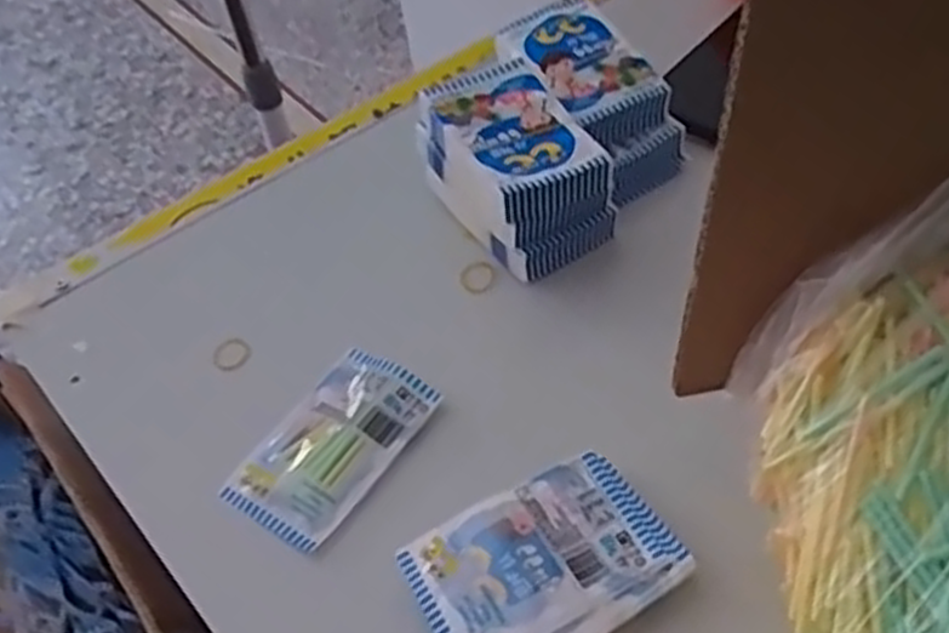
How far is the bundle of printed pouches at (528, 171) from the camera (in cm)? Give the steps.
Endpoints: (444, 83), (589, 252)
Real size ≈ 12.9 cm
Size in pixels = sqrt((589 - 444)^2 + (252 - 83)^2) = 223 px
Focal length ≈ 950 px
Depth = focal length * real size / size in pixels = 950 * 12.9 / 223 = 55.0 cm
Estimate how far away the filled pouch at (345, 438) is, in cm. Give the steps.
Endpoints: (402, 366), (263, 527)
Real size ≈ 10.7 cm
Size in pixels = sqrt((402 - 263)^2 + (527 - 366)^2) = 213 px
Depth = focal length * real size / size in pixels = 950 * 10.7 / 213 = 47.7 cm
